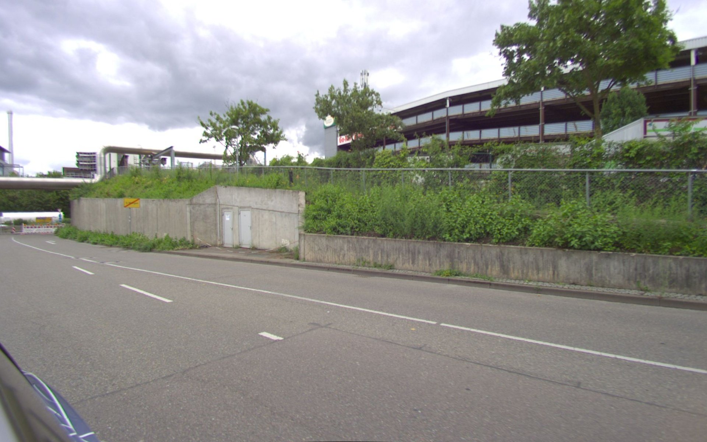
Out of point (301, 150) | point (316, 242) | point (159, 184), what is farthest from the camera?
point (159, 184)

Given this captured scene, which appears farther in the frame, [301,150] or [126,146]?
[126,146]

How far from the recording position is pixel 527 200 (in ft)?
32.6

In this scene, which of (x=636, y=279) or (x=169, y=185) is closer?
(x=636, y=279)

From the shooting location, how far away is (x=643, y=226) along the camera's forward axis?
7.60 metres

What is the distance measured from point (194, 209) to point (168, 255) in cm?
415

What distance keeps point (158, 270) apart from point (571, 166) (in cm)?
1281

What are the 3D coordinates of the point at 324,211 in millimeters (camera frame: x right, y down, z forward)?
(-844, -305, 13426)

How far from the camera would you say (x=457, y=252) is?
9.49 metres

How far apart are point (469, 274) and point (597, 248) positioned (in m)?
2.72

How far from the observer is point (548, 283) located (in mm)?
7860

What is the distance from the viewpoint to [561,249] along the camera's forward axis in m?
8.02

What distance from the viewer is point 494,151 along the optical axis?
1312 cm

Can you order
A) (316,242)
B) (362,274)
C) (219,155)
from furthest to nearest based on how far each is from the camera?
1. (219,155)
2. (316,242)
3. (362,274)

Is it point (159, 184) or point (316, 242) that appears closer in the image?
point (316, 242)

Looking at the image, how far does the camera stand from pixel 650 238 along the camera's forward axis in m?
7.45

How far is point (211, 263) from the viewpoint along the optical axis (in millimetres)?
13152

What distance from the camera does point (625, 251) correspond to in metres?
7.34

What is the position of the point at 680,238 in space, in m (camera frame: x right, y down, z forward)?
(6.51, 0.35, 7.20)

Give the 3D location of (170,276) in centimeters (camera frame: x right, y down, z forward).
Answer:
(-475, 148, 985)

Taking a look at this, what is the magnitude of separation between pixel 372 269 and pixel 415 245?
1.41m

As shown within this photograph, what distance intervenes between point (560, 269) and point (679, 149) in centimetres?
526

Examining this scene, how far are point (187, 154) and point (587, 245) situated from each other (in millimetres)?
47133
